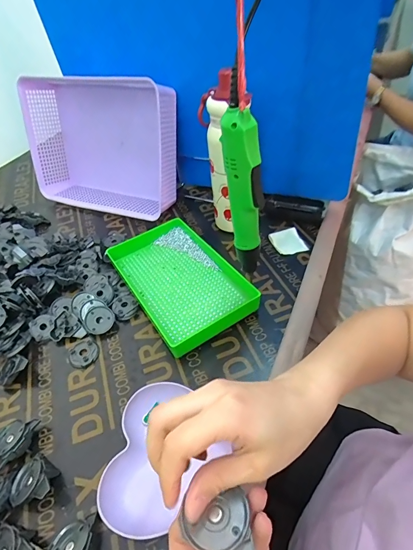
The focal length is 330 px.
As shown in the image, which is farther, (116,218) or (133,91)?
(116,218)

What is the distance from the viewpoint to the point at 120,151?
0.715m

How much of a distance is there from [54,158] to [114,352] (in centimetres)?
52.0

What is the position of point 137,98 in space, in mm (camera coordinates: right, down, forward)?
(-130, -332, 624)

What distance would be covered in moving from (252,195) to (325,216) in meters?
0.311

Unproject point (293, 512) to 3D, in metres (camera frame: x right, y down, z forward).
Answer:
(0.123, 0.336, 0.469)

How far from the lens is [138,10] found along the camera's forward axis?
1.686ft

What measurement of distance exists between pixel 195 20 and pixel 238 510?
0.549 m

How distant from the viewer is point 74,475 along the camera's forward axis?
1.195 feet

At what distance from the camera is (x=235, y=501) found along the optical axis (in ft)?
0.723

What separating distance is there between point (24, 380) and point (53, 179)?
487 millimetres

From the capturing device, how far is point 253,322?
1.584 feet

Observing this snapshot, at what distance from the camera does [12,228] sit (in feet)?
2.157

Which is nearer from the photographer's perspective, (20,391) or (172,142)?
(20,391)

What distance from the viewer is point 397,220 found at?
0.814 meters

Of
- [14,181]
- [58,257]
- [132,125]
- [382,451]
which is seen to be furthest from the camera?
[14,181]

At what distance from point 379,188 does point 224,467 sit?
97.1 centimetres

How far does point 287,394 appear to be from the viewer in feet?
0.816

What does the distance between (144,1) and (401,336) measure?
22.64 inches

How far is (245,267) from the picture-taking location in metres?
0.455

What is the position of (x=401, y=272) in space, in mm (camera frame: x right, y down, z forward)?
(513, -7, 873)

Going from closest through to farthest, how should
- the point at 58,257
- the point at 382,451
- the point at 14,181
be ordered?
1. the point at 382,451
2. the point at 58,257
3. the point at 14,181
